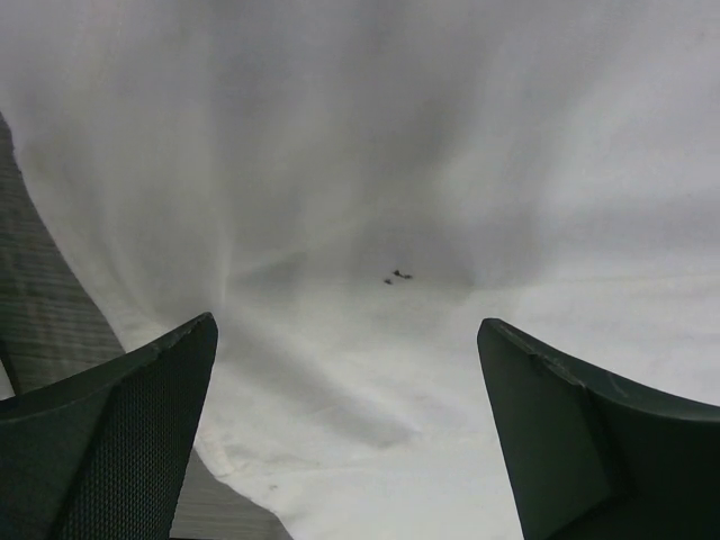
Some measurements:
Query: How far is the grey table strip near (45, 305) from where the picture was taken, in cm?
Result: The depth is 16 centimeters.
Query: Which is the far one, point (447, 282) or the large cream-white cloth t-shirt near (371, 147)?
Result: Point (447, 282) is more distant.
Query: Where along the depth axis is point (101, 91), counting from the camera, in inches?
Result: I'd estimate 5 inches.
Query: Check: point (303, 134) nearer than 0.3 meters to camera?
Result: Yep.
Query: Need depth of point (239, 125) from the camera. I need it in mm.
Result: It's 128 millimeters away.
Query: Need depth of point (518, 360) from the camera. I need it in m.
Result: Roughly 0.12 meters.
